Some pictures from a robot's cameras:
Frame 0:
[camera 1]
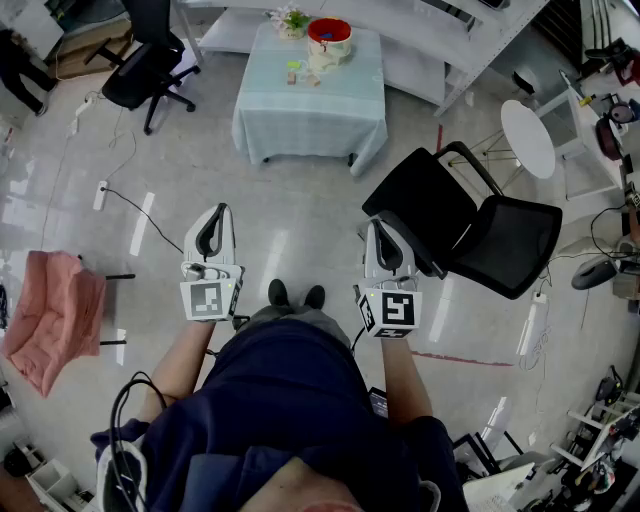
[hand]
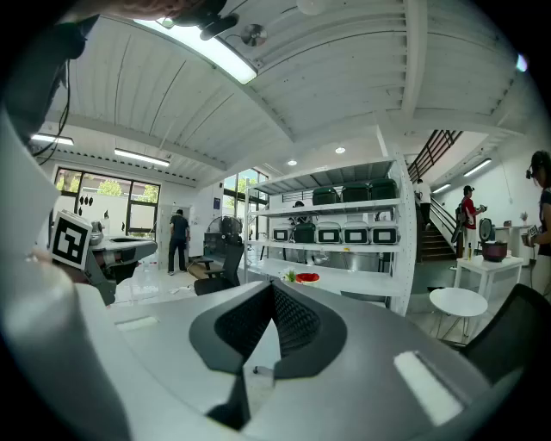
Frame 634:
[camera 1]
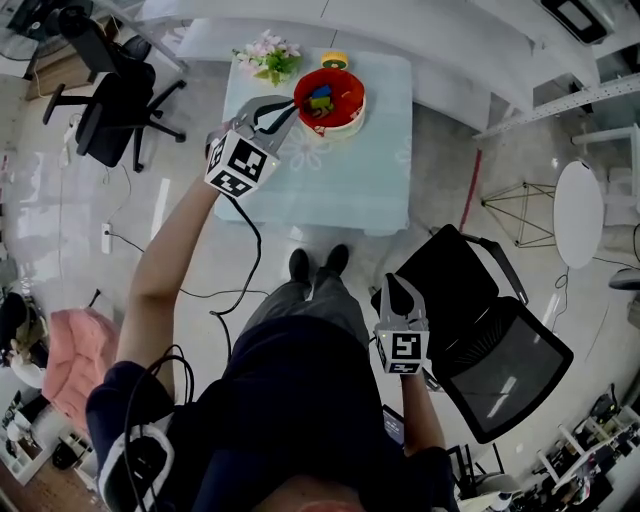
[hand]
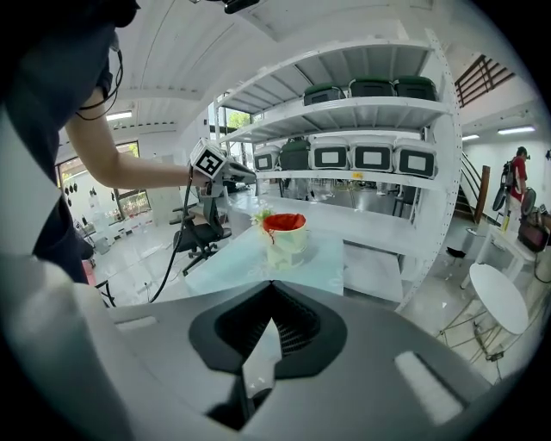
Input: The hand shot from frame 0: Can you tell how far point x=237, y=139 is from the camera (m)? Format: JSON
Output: {"answer_m": 2.20}
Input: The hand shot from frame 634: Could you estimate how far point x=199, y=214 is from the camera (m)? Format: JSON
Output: {"answer_m": 2.79}
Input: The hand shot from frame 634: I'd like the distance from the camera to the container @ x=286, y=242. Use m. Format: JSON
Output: {"answer_m": 0.49}
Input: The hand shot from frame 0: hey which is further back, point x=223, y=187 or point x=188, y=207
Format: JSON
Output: {"answer": "point x=223, y=187"}
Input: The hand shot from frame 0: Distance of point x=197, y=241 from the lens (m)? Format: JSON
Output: {"answer_m": 3.81}
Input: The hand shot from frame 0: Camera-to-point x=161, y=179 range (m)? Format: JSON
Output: {"answer_m": 3.20}
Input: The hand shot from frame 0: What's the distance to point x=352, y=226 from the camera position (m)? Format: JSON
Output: {"answer_m": 1.26}
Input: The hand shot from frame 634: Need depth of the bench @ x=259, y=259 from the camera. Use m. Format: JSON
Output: {"answer_m": 0.61}
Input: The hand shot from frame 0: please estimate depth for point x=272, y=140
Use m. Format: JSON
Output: {"answer_m": 2.25}
